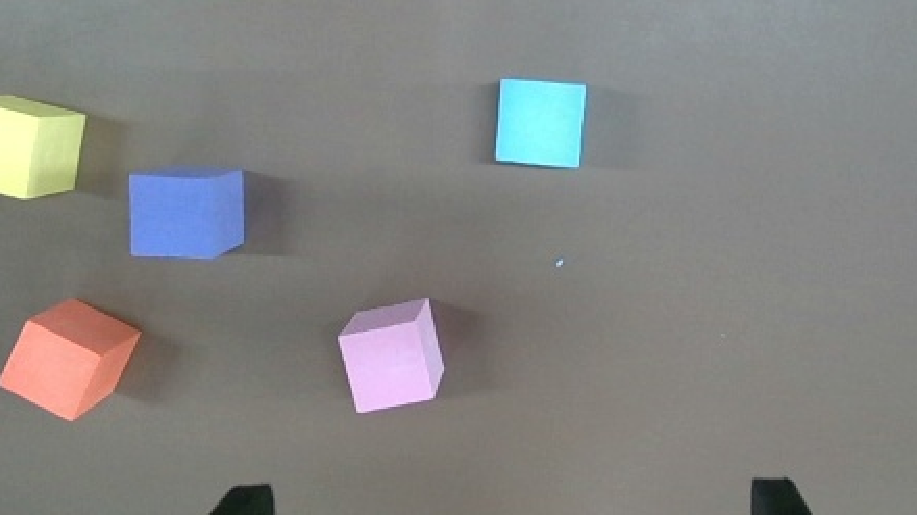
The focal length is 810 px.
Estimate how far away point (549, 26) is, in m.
0.618
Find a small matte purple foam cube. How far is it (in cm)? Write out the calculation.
Position in the image: (388, 345)
Opposite edges: (381, 307), (401, 405)
Size in the image = √((401 - 381)² + (405 - 307)²) = 100 px
Real size ≈ 7.8 cm
Depth = focal length · real size / size in the image = 810 · 7.8 / 100 = 63.2 cm
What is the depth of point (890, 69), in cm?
61.9
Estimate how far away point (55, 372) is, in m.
0.599
